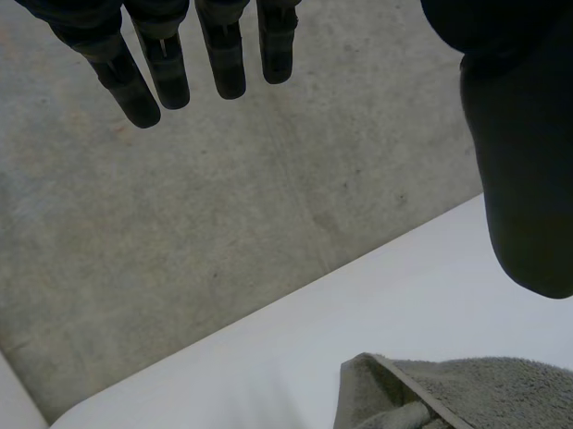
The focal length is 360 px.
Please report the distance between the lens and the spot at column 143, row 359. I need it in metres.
0.656 m.

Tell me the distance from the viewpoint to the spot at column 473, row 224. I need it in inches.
28.5 in.

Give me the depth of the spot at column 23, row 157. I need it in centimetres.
57.4 cm.

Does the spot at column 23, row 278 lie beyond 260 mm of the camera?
Yes.

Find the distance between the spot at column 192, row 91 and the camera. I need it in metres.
0.637 m.

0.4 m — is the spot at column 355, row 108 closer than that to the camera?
No.

